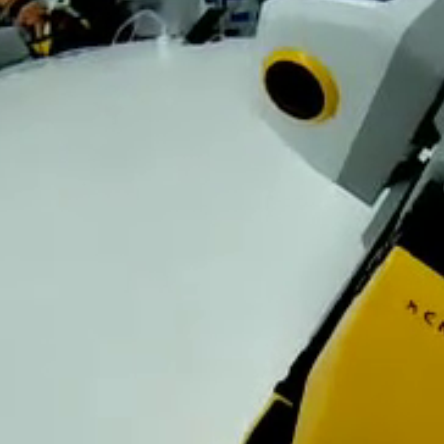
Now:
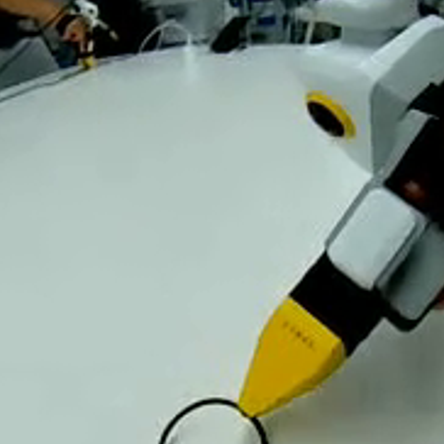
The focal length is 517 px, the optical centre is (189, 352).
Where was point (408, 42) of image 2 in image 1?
moved
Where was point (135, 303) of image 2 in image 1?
[107, 273]
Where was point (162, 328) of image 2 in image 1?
[134, 296]
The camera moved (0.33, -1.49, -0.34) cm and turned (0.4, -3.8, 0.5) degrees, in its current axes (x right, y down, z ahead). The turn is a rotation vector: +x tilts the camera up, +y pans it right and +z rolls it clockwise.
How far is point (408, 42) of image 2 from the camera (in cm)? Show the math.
In image 1: it moved, so can't triangulate
Estimated depth ≈ 16.3 cm
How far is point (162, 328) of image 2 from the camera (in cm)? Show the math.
In image 1: (134, 296)
Lens distortion: small
With the camera's turn undone = (134, 296) rotated by (-0.4, 3.8, -0.5) degrees = (168, 300)
Disparity in y = 300 - 328 = -28 px
Pixels from centre = 300 - 352 = -52 px
Depth = (focal length · move down - pixels from centre · move ahead) / disparity = (517 · (-1.49) - (-52) · (-0.34)) / (-28) = (-770.33 - 17.68) / (-28) = -788.01 / (-28) = 28.1 cm
